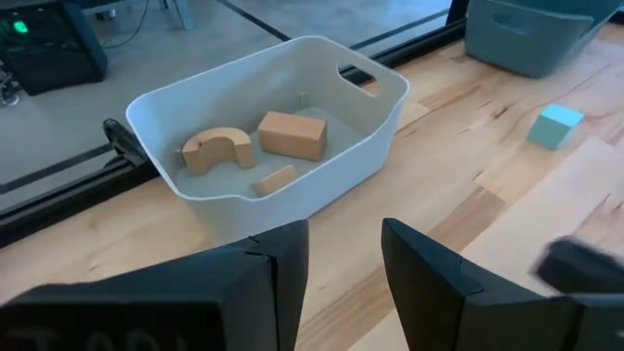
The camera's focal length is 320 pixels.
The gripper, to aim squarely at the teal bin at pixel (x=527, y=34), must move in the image up.
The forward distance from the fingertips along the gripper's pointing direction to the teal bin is 30.8 cm.
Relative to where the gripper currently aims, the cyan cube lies 21.8 cm to the right and 0.4 cm up.
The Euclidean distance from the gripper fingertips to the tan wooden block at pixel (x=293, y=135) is 19.1 cm.
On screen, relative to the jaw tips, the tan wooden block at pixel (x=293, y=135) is higher.
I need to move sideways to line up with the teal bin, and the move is 23.9 cm to the right.
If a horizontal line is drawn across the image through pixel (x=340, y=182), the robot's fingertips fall below it.
